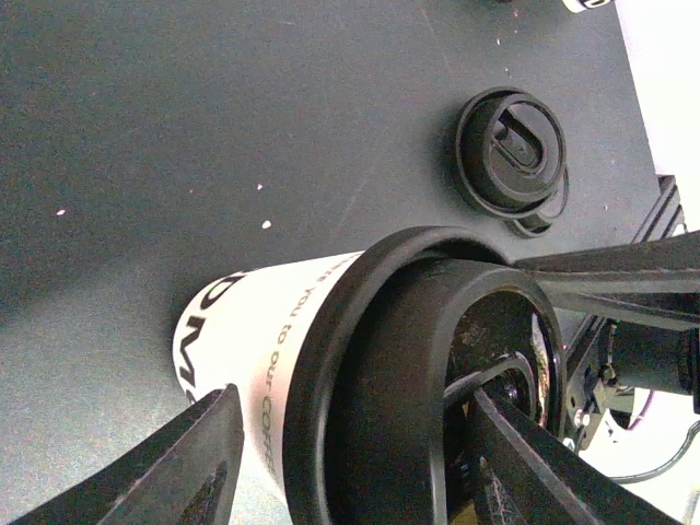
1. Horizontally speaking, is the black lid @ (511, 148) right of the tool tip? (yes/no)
Yes
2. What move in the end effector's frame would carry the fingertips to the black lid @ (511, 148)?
Right: 10.0 cm, then up: 2.0 cm, then forward: 21.4 cm
